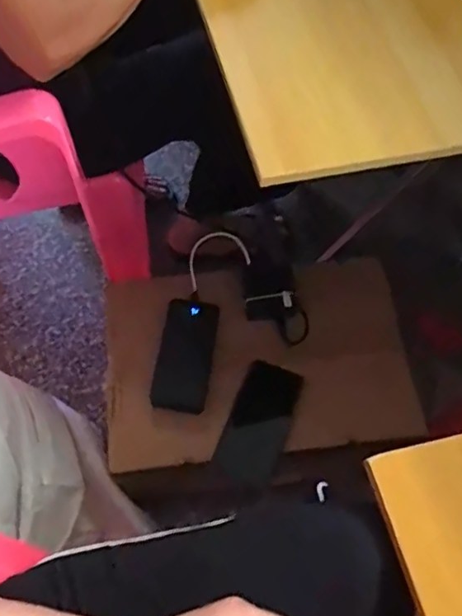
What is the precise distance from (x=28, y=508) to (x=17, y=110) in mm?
467

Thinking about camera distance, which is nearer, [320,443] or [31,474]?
[31,474]

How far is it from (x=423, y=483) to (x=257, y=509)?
0.374 meters

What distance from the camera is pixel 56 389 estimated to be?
0.972 metres

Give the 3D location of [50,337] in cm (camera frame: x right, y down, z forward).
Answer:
(-31.9, 5.2, 101.2)

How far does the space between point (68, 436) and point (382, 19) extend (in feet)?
2.087

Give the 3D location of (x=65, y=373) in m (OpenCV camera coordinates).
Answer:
(-0.285, 0.112, 0.988)

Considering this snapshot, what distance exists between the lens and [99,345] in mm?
1011

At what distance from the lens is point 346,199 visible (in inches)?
35.87

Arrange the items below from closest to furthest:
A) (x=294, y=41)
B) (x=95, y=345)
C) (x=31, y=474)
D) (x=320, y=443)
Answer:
(x=294, y=41) → (x=31, y=474) → (x=320, y=443) → (x=95, y=345)

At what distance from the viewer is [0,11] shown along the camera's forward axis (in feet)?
1.675

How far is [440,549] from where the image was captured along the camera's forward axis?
1.418 feet

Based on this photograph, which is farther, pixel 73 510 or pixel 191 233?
pixel 191 233

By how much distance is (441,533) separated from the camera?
435 mm

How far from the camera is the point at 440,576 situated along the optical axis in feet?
1.397

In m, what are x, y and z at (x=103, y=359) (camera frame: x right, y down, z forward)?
(-0.223, 0.091, 1.005)

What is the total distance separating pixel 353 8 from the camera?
25.07 inches

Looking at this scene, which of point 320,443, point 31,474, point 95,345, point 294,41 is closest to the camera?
point 294,41

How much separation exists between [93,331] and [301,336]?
397 mm

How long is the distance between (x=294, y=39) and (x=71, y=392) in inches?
25.88

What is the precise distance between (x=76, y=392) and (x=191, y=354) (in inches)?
10.80

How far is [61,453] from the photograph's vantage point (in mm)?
740
